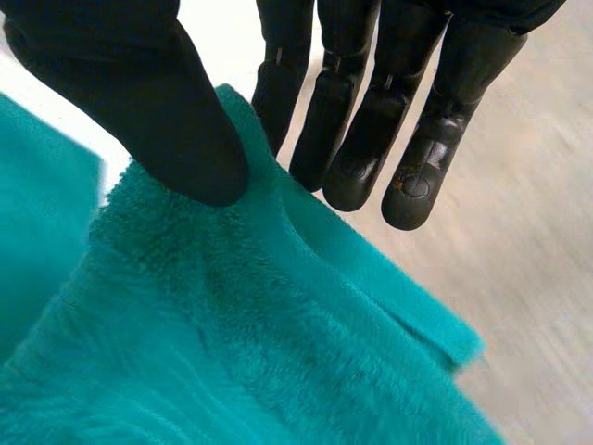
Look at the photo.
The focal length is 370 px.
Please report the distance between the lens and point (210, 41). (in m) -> Approximately 0.761 m.
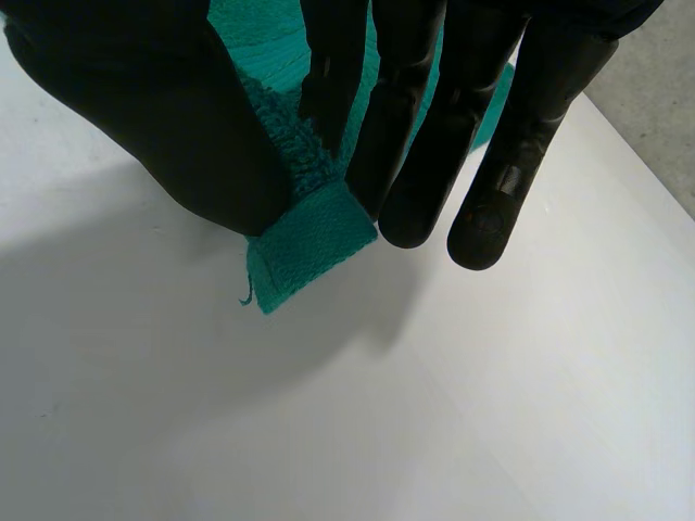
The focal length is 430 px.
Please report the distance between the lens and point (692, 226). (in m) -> Approximately 0.513 m.
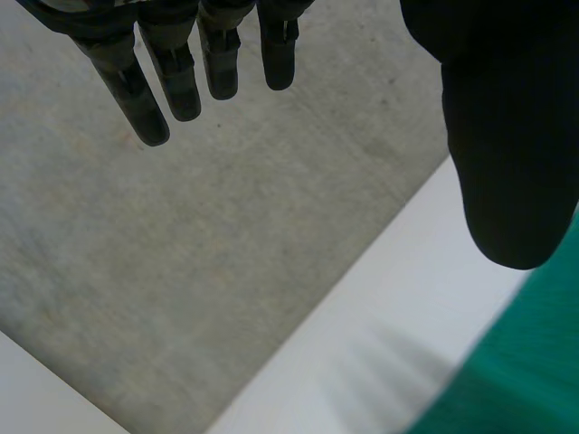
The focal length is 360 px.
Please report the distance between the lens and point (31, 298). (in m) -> Approximately 0.509 m.
